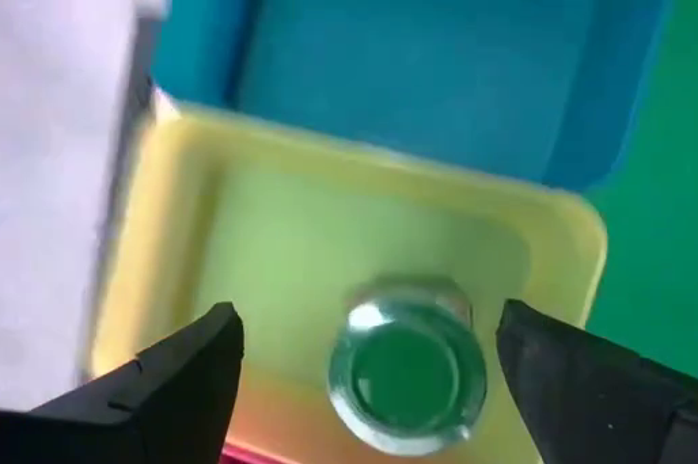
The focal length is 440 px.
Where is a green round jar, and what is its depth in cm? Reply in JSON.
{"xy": [406, 380], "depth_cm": 11.8}
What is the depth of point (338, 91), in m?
0.23
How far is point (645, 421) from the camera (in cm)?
6.1
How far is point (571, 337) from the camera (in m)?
0.08
